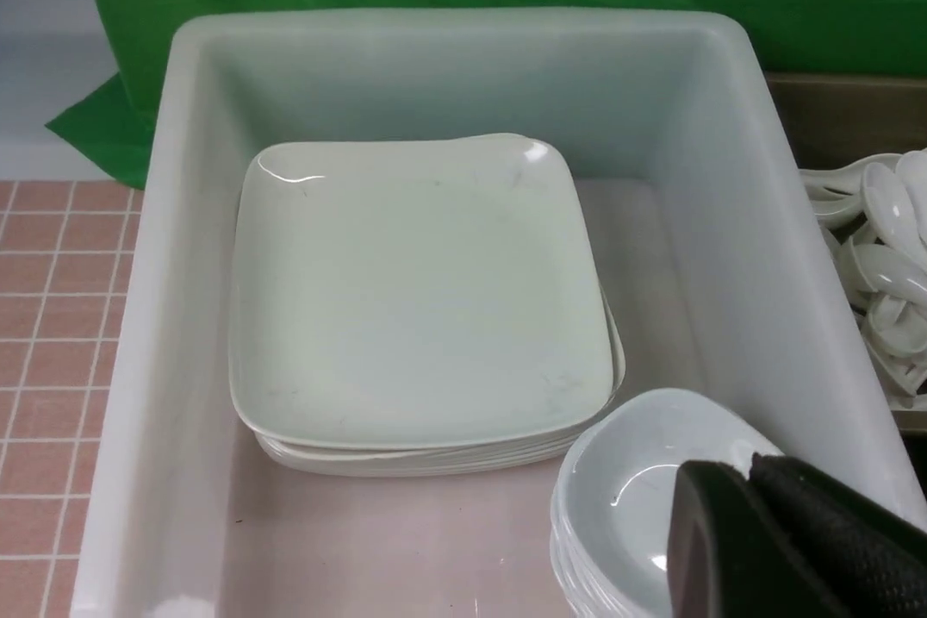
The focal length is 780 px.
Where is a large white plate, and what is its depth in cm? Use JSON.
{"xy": [417, 291], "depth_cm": 53.8}
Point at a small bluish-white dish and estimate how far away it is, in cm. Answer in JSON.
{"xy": [624, 479], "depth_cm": 44.9}
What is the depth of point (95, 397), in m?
0.562
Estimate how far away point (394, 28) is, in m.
0.555
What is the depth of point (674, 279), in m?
0.623
